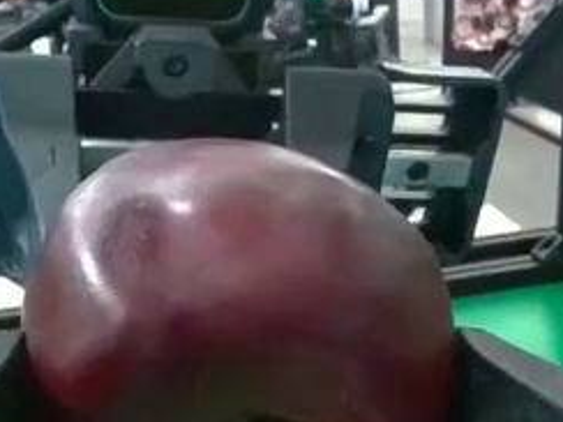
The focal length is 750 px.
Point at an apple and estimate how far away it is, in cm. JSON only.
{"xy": [243, 328], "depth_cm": 8.5}
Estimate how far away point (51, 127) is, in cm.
17.2
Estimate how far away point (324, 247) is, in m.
0.089
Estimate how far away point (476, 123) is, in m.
0.208
